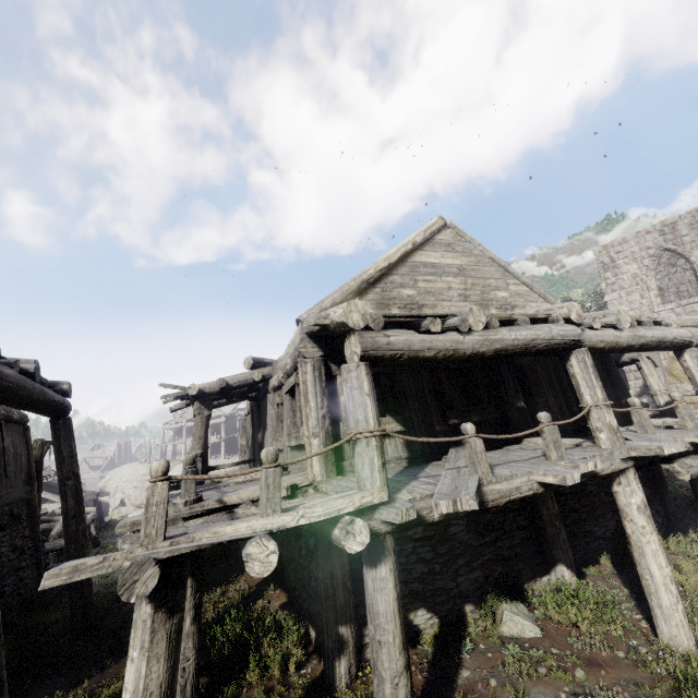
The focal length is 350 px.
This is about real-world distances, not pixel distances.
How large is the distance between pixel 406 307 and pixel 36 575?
47.0 feet

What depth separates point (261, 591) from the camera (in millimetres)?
8273

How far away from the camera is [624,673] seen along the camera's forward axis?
4.88m

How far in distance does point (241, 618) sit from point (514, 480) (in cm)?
533

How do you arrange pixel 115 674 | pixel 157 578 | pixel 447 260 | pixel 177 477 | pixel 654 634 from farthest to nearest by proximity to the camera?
pixel 447 260 > pixel 115 674 > pixel 654 634 > pixel 177 477 > pixel 157 578

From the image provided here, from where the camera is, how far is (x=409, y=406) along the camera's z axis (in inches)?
291

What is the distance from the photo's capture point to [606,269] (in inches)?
787

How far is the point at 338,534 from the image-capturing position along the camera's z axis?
373cm

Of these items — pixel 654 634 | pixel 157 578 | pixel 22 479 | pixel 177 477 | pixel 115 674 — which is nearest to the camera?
pixel 157 578

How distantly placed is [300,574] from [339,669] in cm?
209

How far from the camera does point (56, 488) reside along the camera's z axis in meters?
31.6

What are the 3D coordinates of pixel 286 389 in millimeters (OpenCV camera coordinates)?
(-1442, 940, 8023)

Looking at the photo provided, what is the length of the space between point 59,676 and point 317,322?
7526 mm

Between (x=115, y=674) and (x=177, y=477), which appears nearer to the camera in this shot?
(x=177, y=477)

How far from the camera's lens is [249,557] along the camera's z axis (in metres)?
3.20

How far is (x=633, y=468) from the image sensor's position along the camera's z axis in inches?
228

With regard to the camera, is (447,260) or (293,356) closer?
(293,356)

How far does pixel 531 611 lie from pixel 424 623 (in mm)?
2134

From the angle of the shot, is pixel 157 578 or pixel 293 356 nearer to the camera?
pixel 157 578

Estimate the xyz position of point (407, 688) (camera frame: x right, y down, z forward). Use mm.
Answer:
(613, 3569, 3666)

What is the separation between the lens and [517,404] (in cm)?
794

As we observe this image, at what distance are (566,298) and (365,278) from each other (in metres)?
26.5

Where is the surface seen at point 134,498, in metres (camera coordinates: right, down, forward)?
(-25.00, 17.50, 40.72)
